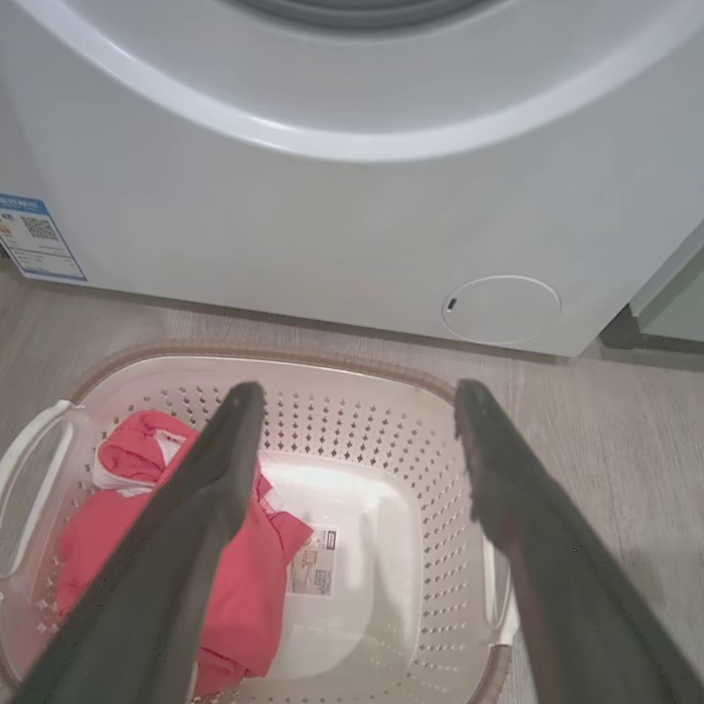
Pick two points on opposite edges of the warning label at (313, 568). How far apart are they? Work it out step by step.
Real span ≈ 5.2 cm
Endpoints: (310, 594), (318, 528)
Span in the image = √((318 - 310)² + (594 - 528)²) = 66 px
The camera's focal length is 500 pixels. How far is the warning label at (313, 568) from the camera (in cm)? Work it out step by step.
Distance from the camera = focal length × real span / span in the image = 500 × 5.2 / 66 = 39.4 cm
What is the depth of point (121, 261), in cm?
47.5
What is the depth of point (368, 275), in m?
0.457
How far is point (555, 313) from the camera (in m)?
0.477
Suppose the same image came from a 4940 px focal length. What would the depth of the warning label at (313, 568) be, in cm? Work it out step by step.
Distance from the camera = focal length × real span / span in the image = 4940 × 5.2 / 66 = 389.2 cm
